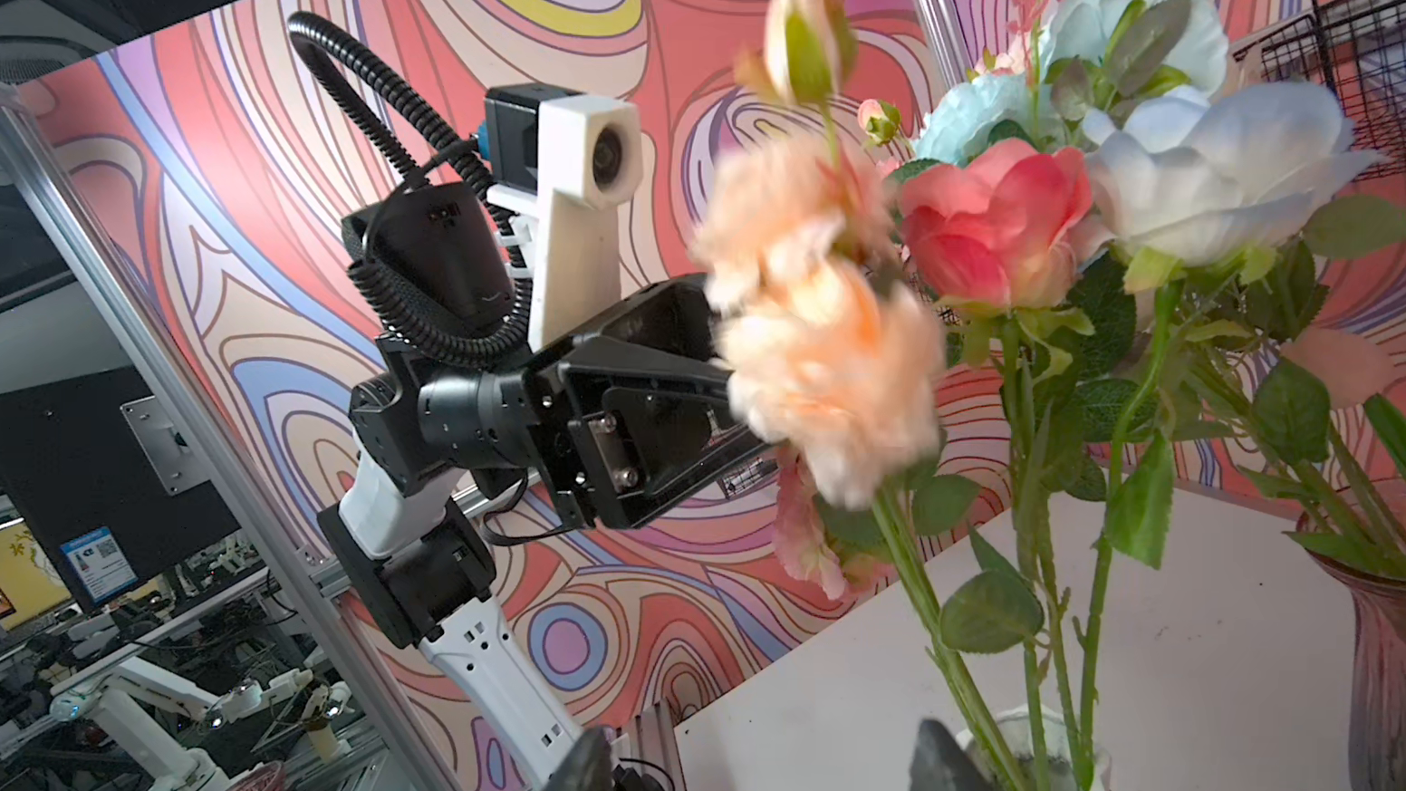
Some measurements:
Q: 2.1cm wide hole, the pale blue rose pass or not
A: No.
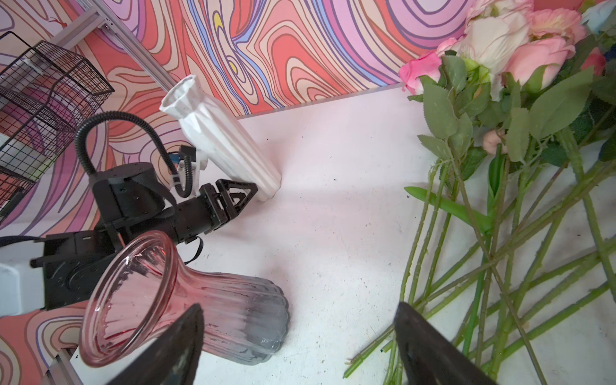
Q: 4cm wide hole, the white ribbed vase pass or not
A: No.
